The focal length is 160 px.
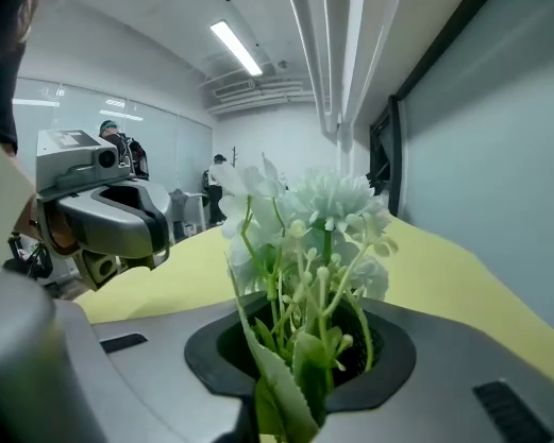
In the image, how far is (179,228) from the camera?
2.649 meters

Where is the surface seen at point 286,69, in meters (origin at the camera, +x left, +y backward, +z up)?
(-0.090, -2.396, 3.001)

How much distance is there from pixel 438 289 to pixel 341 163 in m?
3.202

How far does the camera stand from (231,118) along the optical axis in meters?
3.556

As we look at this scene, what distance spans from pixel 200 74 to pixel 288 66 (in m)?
2.168

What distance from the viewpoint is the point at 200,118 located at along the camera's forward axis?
3.163m

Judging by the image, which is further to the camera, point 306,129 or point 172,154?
point 306,129

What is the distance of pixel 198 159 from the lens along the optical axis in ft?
11.102

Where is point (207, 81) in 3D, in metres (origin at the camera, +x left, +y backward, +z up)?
(1.530, -2.530, 2.829)

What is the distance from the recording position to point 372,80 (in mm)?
898

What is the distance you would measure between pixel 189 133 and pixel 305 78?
2.707 meters

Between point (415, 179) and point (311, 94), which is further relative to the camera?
point (311, 94)

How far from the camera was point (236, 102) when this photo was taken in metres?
3.021

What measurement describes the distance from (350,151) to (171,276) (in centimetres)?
295.4

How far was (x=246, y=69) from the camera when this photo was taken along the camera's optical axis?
2191 millimetres

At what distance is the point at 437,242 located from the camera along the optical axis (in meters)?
0.350

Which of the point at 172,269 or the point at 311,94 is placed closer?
the point at 172,269

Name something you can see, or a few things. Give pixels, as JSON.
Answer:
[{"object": "leaf", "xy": [296, 362]}]
